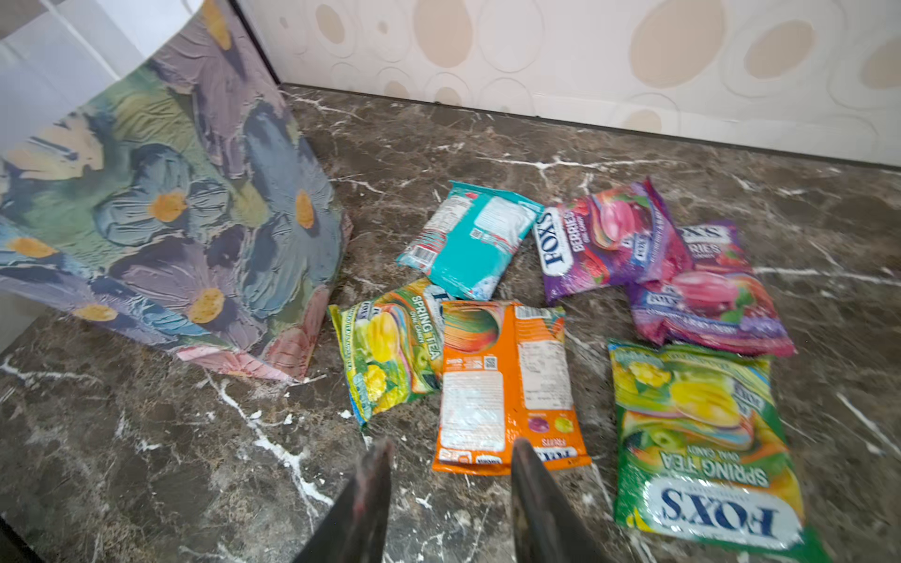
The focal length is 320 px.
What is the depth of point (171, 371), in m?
0.379
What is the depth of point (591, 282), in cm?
33.2
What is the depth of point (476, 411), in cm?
28.0
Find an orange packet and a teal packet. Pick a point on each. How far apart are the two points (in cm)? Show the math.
Orange packet: pixel (507, 380), depth ≈ 28.8 cm
Teal packet: pixel (471, 244), depth ≈ 37.0 cm
Gap in the image plane ≈ 12.8 cm
Depth gap = 37.0 - 28.8 = 8.2 cm
Distance = √(gap in the image plane² + depth gap²) = √(12.8² + 8.2²) = 15.2 cm
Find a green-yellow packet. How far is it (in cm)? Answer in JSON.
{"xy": [385, 351], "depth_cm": 31.4}
